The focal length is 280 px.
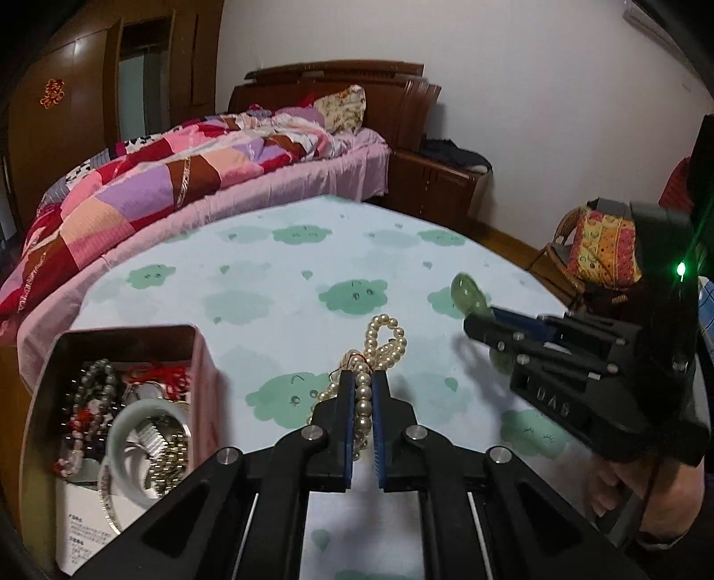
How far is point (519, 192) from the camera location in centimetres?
142.0

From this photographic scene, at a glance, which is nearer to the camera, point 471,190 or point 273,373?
point 273,373

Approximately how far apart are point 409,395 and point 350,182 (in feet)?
4.042

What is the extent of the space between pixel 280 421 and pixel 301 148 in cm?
120.8

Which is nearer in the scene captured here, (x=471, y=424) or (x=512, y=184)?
(x=471, y=424)

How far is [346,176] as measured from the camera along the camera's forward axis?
118.7 cm

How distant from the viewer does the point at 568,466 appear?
0.459ft

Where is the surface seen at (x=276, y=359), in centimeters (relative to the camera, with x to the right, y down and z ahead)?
(-6.4, 3.9, 20.1)

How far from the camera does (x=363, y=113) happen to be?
138.3 centimetres

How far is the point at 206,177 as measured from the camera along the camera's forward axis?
729mm

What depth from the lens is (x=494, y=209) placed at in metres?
1.582

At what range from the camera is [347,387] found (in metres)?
0.104

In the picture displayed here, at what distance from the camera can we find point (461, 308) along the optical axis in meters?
0.194

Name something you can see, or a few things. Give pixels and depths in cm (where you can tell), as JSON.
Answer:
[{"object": "jewelry tin", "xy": [133, 331], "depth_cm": 14.6}, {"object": "pearl necklace", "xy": [380, 353]}]

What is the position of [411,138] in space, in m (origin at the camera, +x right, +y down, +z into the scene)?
(0.303, -1.002, 1.390)

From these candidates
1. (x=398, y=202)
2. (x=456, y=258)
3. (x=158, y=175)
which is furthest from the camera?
(x=398, y=202)

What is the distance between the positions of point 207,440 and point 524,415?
22.2cm

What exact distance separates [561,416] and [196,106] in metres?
3.667
